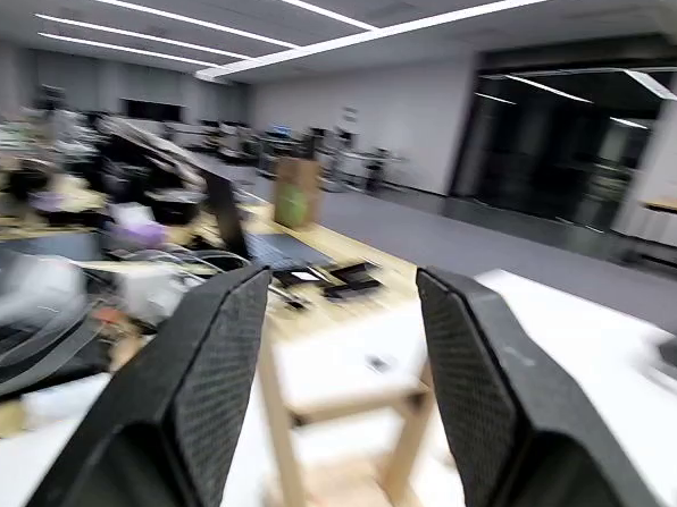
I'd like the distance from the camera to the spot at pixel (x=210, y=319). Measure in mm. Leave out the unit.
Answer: 66
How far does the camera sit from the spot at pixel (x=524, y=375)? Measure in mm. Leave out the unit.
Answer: 57
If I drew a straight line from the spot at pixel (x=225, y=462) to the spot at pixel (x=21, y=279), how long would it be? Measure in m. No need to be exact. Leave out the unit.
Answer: 0.62
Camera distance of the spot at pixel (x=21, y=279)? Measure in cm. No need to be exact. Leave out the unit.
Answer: 51
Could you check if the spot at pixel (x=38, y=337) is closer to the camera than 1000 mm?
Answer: yep
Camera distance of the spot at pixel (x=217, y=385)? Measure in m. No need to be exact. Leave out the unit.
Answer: 0.07
